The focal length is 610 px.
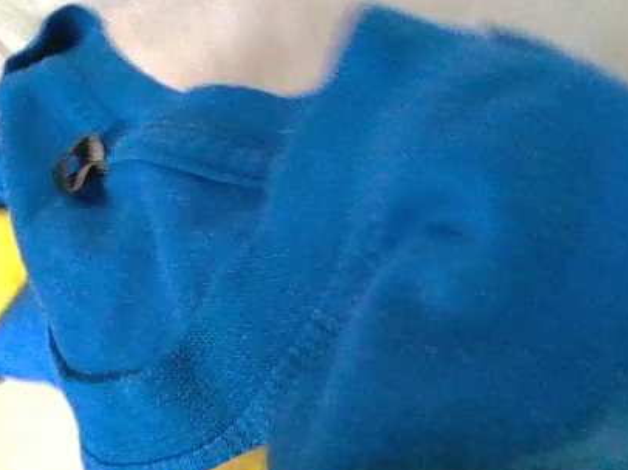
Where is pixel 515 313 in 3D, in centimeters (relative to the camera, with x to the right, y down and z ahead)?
(2.6, 1.0, 8.0)

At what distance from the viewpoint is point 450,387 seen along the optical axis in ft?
0.251

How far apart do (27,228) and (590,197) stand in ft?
0.413

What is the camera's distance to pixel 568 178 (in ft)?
0.286

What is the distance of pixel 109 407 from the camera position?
4.95 inches

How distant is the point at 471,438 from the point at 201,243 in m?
0.067

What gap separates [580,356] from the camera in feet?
0.259

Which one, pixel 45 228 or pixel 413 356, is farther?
pixel 45 228

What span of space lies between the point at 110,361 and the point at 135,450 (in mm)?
20

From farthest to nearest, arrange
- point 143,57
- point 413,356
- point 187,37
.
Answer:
point 143,57, point 187,37, point 413,356

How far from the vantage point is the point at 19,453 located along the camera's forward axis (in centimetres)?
46.0

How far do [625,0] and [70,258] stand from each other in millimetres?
213

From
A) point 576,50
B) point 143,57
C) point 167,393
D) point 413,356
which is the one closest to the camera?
point 413,356

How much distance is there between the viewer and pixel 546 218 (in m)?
0.084

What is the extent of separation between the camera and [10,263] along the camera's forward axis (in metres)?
0.186

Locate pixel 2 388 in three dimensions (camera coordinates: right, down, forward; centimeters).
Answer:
(-27.4, 13.5, 51.8)

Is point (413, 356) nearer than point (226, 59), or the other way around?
point (413, 356)

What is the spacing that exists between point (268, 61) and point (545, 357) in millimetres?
328

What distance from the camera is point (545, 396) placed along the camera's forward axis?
0.251ft

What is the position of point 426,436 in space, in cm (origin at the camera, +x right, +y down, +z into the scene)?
(1.4, 2.5, 7.4)

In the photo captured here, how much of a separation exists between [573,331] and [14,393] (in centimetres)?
51.9

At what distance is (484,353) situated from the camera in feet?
0.258

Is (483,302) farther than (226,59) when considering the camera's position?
No
